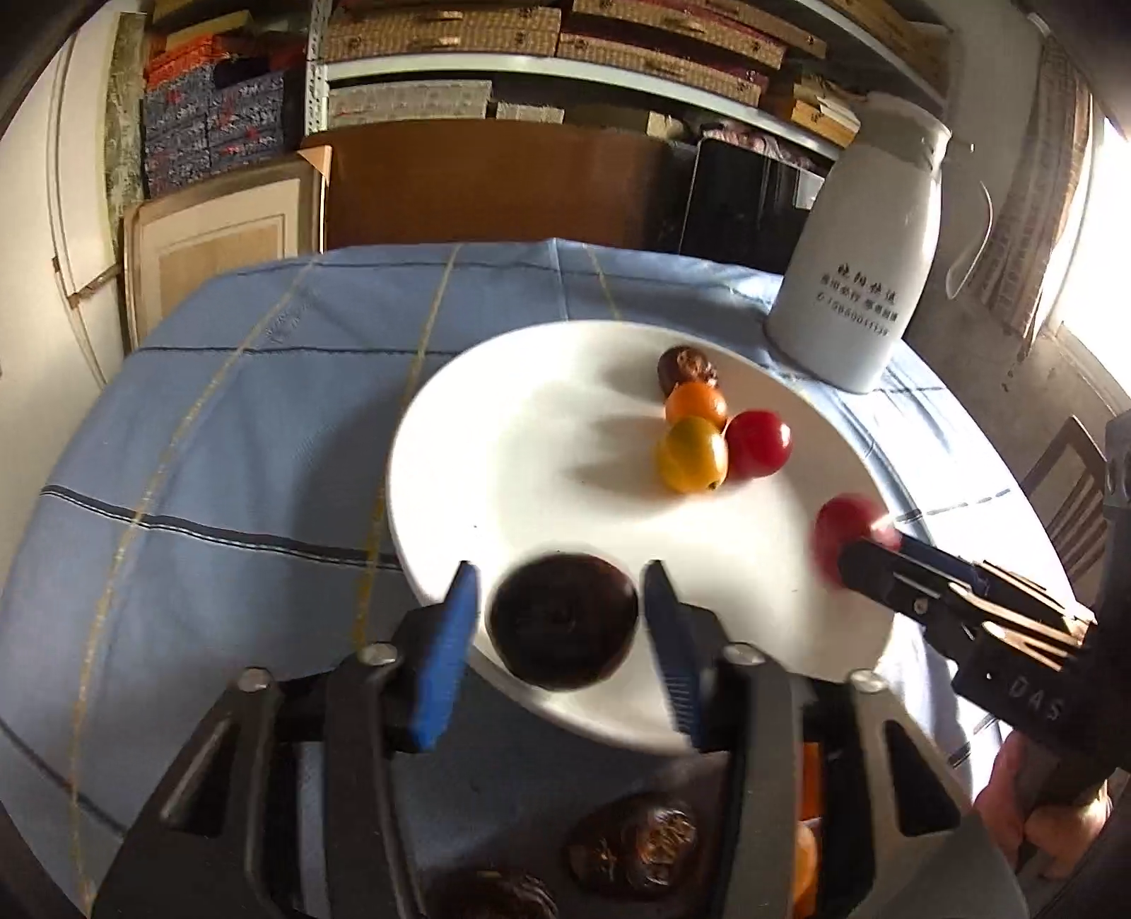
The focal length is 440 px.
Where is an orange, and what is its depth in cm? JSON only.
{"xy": [697, 400], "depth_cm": 22.4}
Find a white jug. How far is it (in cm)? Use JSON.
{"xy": [862, 259], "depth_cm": 27.6}
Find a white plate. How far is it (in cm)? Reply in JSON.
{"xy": [524, 451], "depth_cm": 22.3}
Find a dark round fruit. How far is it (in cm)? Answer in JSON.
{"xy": [563, 613], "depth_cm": 10.2}
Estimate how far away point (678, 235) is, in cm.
98.9
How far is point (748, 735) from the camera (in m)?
0.054
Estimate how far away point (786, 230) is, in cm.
92.2
